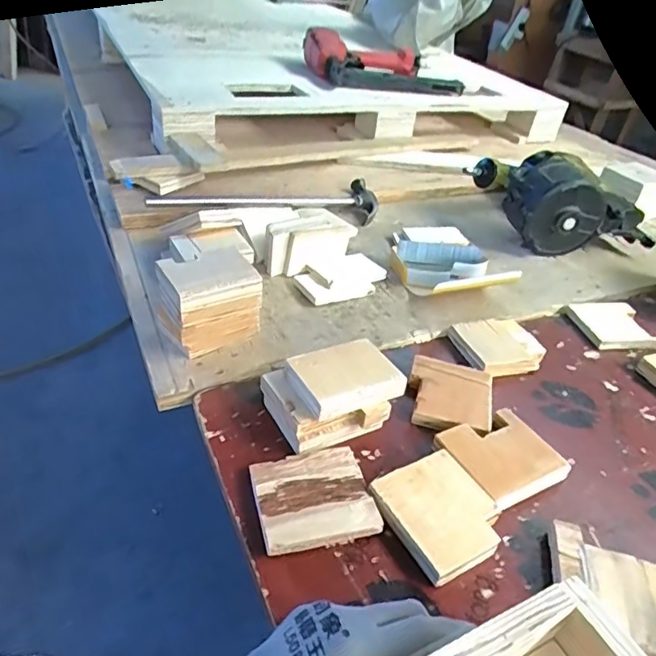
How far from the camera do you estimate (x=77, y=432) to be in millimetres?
1220

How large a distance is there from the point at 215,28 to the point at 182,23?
0.783ft

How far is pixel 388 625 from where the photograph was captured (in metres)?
0.309

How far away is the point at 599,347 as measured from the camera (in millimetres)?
661

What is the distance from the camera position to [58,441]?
119.7 centimetres

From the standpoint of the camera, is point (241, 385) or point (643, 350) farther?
point (643, 350)

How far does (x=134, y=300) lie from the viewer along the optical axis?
644 mm

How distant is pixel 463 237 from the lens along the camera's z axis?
830 mm

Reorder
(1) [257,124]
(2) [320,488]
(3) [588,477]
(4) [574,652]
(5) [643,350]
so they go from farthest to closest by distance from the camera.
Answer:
(1) [257,124] > (5) [643,350] > (3) [588,477] > (2) [320,488] > (4) [574,652]

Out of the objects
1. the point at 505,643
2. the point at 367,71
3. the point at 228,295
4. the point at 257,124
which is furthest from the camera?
the point at 367,71

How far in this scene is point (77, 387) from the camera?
129.0cm

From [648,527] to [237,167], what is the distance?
2.323 feet

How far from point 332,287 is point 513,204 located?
337 mm

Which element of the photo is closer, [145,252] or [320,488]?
[320,488]

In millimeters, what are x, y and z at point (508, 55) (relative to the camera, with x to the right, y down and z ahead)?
(842, -1271, 2514)

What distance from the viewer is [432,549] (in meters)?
0.398

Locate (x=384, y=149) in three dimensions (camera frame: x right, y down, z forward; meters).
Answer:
(0.107, -0.336, 1.018)

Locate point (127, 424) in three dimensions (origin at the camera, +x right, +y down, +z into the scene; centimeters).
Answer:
(-47.0, 22.6, 126.1)

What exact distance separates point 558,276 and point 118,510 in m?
0.934

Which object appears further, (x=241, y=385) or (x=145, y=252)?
(x=145, y=252)

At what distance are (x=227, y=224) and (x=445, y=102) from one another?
64.4 cm

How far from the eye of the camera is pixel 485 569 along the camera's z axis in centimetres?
41.3

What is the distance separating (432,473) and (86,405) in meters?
1.045
